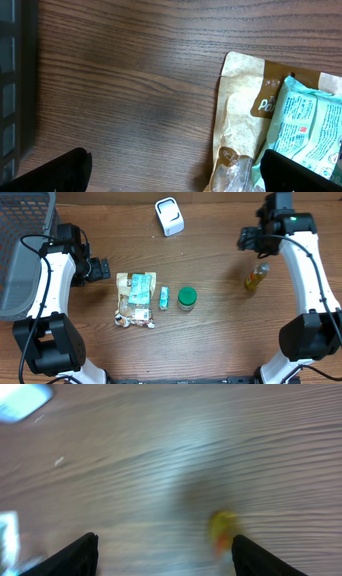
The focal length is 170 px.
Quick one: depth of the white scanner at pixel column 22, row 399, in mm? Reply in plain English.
From the viewpoint of this photo, the white scanner at pixel column 22, row 399 is 268 mm away.
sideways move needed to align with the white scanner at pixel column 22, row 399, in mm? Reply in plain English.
The lateral offset of the white scanner at pixel column 22, row 399 from the gripper fingertips is 232 mm to the left.
